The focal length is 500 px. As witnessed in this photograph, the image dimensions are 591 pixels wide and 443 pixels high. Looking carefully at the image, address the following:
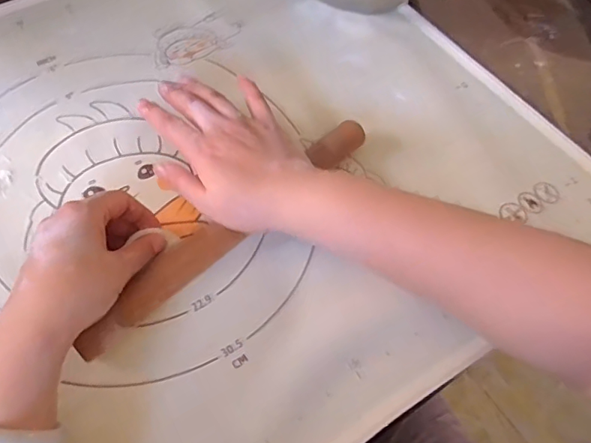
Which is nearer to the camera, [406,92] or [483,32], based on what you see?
[406,92]

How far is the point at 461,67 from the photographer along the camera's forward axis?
503 mm

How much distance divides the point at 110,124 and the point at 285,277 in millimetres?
196

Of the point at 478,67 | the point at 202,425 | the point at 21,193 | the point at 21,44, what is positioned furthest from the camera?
the point at 478,67

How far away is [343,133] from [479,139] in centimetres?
13.4

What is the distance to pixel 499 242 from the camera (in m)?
0.315

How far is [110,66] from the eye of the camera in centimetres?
44.2

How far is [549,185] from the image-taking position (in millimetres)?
446

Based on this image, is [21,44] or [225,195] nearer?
[225,195]

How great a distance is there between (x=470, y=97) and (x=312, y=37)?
0.157 metres

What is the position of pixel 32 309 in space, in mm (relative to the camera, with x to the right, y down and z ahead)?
(-137, 46, 241)

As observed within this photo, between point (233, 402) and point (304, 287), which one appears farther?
point (304, 287)

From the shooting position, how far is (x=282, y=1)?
50.8cm

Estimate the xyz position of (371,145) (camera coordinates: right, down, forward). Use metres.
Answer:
(0.060, -0.063, 0.435)

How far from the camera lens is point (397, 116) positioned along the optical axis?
0.455 metres

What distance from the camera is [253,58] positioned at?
0.461 meters

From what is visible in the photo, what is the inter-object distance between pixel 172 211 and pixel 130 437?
163 millimetres

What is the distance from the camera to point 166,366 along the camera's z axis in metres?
0.319

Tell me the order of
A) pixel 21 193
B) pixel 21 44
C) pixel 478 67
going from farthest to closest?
pixel 478 67 → pixel 21 44 → pixel 21 193

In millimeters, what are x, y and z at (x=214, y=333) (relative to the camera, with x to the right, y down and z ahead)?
(-58, 77, 336)

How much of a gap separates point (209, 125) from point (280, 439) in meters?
0.216

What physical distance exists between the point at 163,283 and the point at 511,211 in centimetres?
27.8

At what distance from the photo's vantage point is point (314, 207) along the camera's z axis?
1.072 ft
